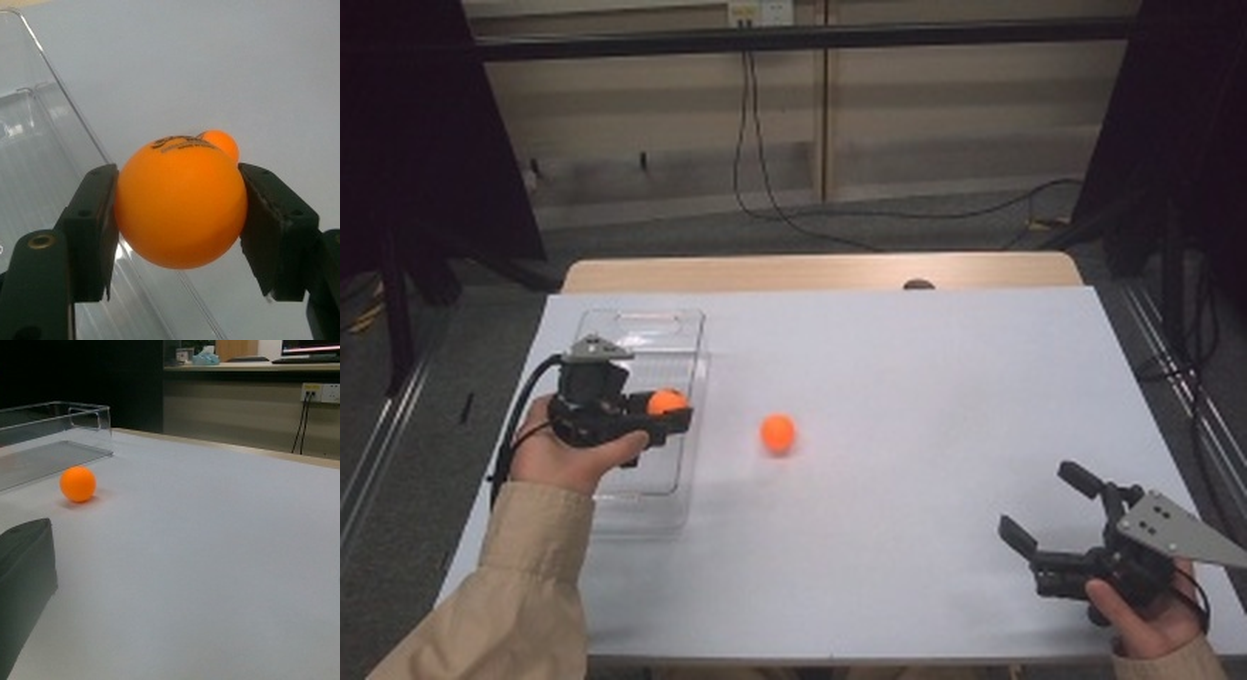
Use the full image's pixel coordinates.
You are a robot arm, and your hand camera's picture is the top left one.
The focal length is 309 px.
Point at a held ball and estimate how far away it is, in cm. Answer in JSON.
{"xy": [180, 204], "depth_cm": 7.0}
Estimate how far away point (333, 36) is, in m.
0.394
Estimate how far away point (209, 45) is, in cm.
34.3
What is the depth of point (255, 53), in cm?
35.1
